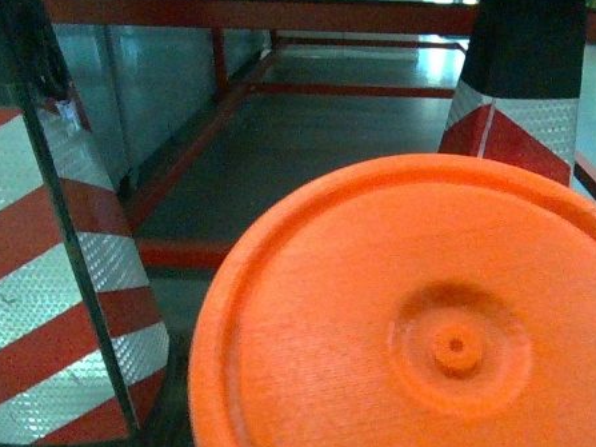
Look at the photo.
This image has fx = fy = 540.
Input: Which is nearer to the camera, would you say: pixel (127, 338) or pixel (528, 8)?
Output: pixel (528, 8)
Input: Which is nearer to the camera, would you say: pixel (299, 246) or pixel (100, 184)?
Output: pixel (299, 246)
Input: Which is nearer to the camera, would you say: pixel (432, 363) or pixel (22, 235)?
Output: pixel (432, 363)
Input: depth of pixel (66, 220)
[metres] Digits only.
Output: 0.576
